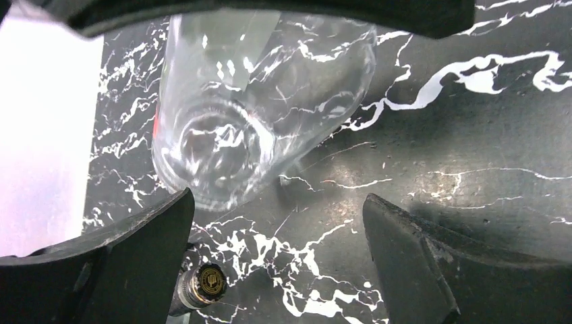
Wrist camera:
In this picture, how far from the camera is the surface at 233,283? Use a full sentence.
The z-distance from the camera to the surface at 233,283 is 27.1 cm.
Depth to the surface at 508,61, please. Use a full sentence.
The surface at 508,61 lies at roughly 15.8 cm from the camera.
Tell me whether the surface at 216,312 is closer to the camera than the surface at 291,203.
no
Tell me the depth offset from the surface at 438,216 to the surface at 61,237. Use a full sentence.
The distance from the camera to the surface at 61,237 exceeds that to the surface at 438,216 by 36.7 cm.
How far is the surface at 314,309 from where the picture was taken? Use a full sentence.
The camera's distance to the surface at 314,309 comes out to 21.5 cm.
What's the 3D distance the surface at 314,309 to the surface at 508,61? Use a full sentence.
The distance separating the surface at 314,309 and the surface at 508,61 is roughly 19.9 cm.
